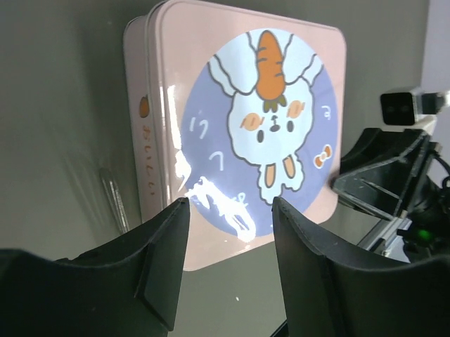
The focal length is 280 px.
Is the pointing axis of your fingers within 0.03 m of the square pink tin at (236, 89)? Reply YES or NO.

YES

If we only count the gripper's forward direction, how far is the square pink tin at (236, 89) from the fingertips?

0.082 m

